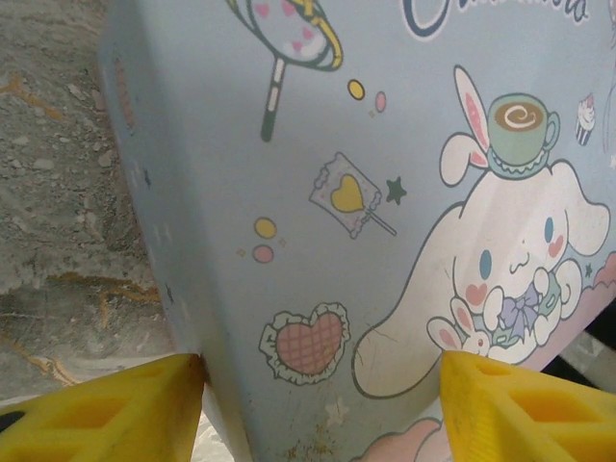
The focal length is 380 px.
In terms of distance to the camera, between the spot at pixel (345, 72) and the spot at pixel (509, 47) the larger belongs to the spot at pixel (509, 47).
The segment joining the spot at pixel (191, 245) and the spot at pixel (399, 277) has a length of 5 cm.
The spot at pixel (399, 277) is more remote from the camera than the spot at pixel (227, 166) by 2 cm.
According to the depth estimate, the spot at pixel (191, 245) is 7 cm from the camera.
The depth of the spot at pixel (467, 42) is 9 cm.
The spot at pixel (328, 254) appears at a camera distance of 8 cm.
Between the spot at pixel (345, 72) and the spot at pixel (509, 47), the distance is 5 cm.
